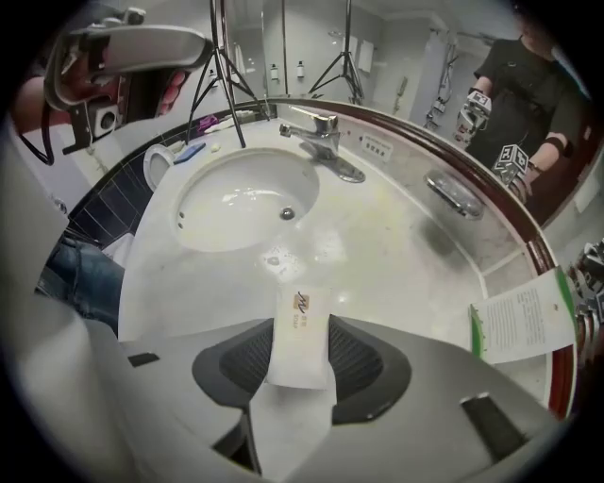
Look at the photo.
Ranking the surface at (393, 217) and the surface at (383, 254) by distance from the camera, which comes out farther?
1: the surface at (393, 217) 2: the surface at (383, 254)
1
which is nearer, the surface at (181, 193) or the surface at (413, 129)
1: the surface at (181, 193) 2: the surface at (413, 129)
2
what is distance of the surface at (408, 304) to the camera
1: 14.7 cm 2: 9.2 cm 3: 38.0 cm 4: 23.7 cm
1
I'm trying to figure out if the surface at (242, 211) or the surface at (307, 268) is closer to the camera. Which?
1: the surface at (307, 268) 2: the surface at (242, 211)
1
